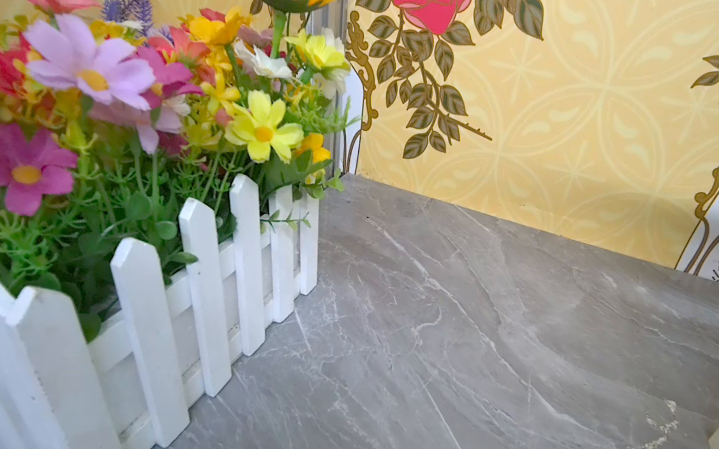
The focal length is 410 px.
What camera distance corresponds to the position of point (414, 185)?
22.38 inches

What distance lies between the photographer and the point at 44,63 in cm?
12.9

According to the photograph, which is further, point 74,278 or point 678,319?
point 678,319

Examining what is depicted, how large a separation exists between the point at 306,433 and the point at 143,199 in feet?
0.493

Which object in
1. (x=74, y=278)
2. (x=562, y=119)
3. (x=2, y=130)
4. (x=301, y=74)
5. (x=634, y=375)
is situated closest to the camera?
(x=2, y=130)

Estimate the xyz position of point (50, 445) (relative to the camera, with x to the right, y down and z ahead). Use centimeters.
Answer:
(-12.8, 8.7, 17.3)

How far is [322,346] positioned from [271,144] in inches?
6.09

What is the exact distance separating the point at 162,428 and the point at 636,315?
392mm

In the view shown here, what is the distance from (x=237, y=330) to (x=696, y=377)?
353 millimetres

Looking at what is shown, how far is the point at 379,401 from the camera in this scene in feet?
0.843

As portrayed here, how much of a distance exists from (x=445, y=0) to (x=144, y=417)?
1.536 ft

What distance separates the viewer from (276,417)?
0.795ft

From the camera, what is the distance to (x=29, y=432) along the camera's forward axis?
0.592 ft

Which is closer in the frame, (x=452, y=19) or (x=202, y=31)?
(x=202, y=31)

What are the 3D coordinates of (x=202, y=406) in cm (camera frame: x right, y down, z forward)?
(-9.3, 10.3, 24.5)

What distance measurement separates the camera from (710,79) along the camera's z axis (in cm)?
39.6

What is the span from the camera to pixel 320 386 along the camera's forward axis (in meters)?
0.264

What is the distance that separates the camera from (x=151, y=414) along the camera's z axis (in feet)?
0.686

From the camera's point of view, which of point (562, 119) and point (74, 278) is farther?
point (562, 119)

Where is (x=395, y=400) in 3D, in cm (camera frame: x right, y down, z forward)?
(2.4, 10.9, 25.8)

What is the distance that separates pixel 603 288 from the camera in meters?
0.390

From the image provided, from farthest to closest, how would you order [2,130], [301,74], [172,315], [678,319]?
1. [678,319]
2. [301,74]
3. [172,315]
4. [2,130]

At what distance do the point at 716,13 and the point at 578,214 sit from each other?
22.2cm
